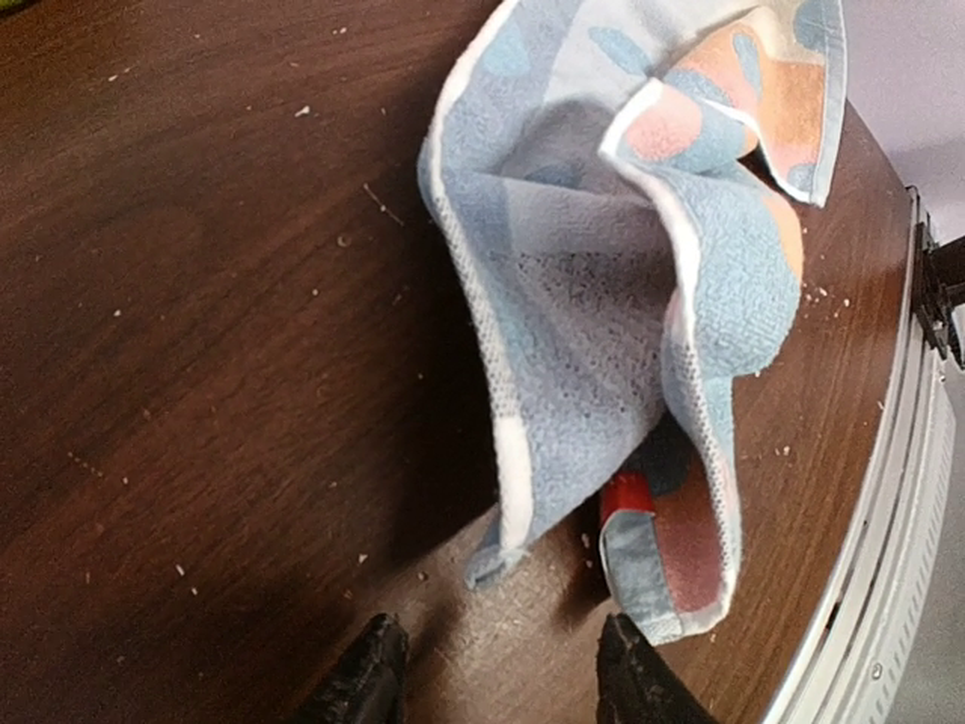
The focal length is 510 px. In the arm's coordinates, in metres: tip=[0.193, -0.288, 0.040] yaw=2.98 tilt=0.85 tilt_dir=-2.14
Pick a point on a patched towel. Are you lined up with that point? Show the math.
Patched towel: pixel (628, 263)
Going straight down, the gripper lands at: (447, 619)
Gap right in the image ≈ 0.028 m
Gap up in the image ≈ 0.087 m
Image right, in the arm's axes = (cos(yaw), sin(yaw)) = (cos(2.98), sin(2.98)) = (-0.987, 0.161)
Image up, in the arm's axes = (-sin(yaw), cos(yaw)) = (-0.161, -0.987)
Move = gap right × image right + gap up × image up = 0.028 × (-0.987, 0.161) + 0.087 × (-0.161, -0.987) = (-0.042, -0.081) m
Goal = tip + move = (0.193, -0.288) + (-0.042, -0.081) = (0.151, -0.369) m
Distance to move = √((-0.042)² + (-0.081)²) = 0.091 m
Lined up (within 0.02 m)? 0.091 ≥ 0.02, so no
